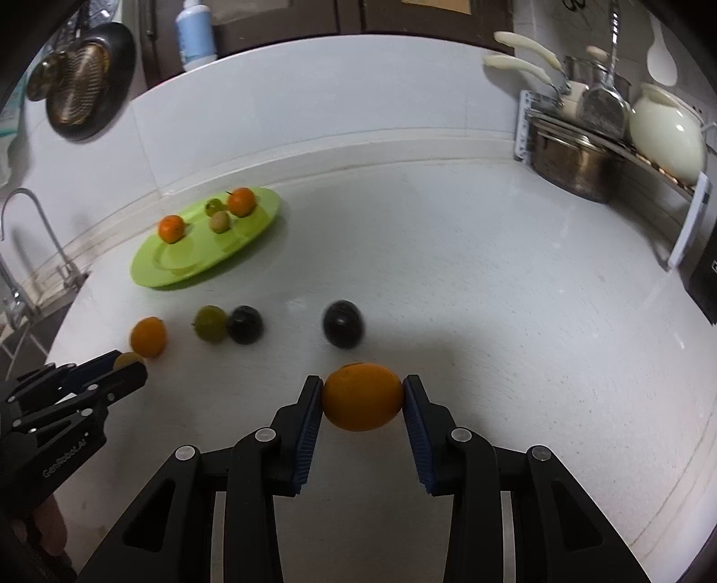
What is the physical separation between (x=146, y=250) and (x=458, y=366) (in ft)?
1.293

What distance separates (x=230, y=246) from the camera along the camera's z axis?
10.55 inches

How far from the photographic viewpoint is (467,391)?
0.153m

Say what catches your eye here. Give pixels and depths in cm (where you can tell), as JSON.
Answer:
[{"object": "sink tap", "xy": [71, 276]}, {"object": "orange", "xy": [364, 396], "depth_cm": 10.2}]

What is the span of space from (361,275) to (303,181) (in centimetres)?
26.7

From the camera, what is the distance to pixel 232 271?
0.255 meters

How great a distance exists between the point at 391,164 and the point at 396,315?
1.142 ft

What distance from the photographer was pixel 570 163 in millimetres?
327

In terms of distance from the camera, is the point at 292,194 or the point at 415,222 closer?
the point at 415,222

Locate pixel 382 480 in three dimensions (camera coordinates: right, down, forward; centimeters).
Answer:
(1.0, 8.8, 12.2)

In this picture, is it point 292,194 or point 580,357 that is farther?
point 292,194

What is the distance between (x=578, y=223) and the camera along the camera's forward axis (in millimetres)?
287

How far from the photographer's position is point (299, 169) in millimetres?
410

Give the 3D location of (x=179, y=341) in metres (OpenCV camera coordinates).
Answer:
(-0.155, 0.028, 0.196)

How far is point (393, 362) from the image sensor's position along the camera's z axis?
0.565 feet

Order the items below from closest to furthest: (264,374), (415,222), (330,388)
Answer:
(330,388) < (264,374) < (415,222)

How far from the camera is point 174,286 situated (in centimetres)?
25.0

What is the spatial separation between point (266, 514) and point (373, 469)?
9.5 centimetres
